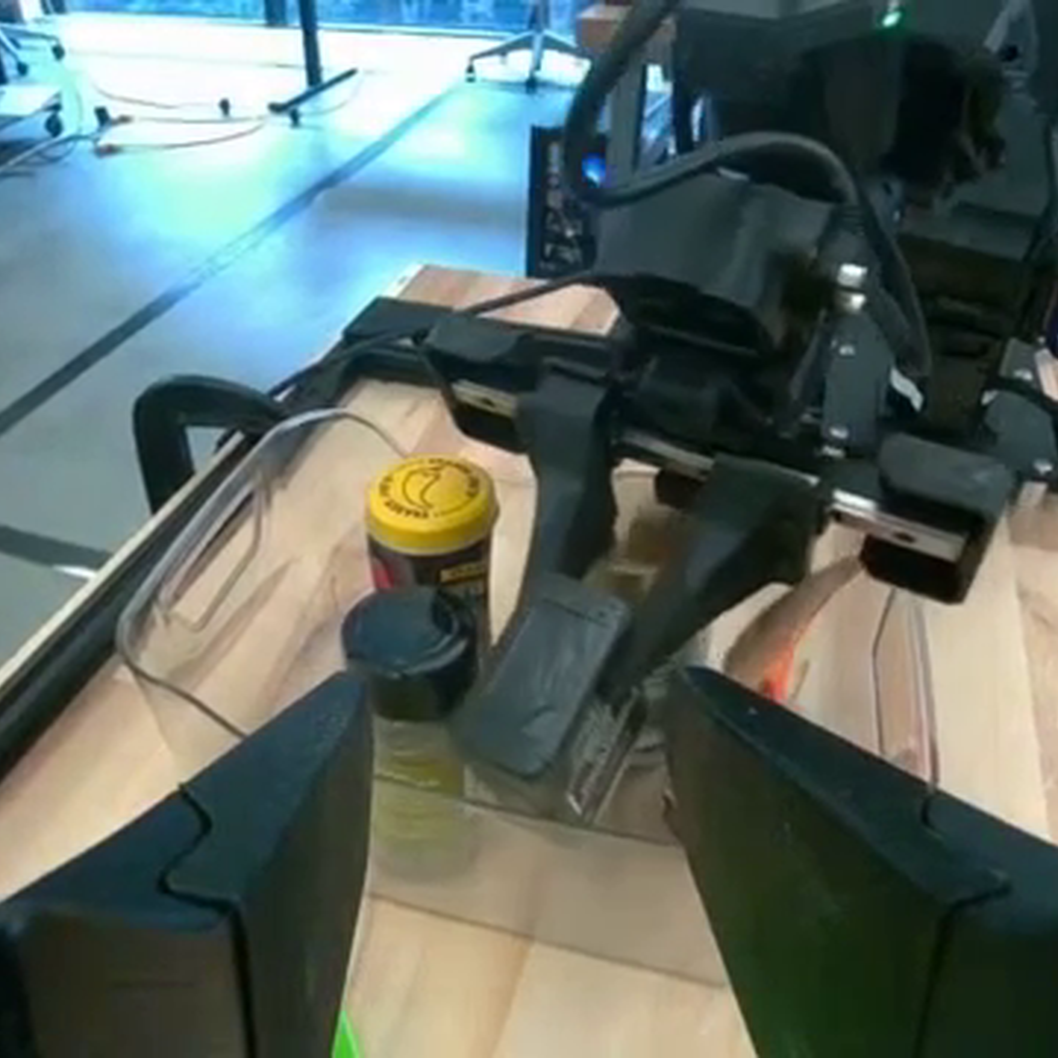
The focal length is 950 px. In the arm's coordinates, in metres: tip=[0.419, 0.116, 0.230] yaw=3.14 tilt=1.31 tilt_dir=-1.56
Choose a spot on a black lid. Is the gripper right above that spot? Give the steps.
Black lid: at (412, 621)
Going straight down, the gripper lands: below the image
Error right in the image ≈ -0.026 m
Error up in the image ≈ 0.159 m
Image right, in the arm's axes = (cos(yaw), sin(yaw)) = (cos(3.14), sin(3.14)) = (-1.000, 0.002)
Image up, in the arm's axes = (-sin(yaw), cos(yaw)) = (-0.002, -1.000)
Move = error right · image right + error up · image up = -0.026 · (-1.000, 0.002) + 0.159 · (-0.002, -1.000) = (0.026, -0.159) m
Target = tip + move = (0.419, 0.116) + (0.026, -0.159) = (0.445, -0.043) m
Length of the move = √(0.026² + (-0.159)²) = 0.161 m
Lined up (within 0.02 m)? 0.161 ≥ 0.02, so no
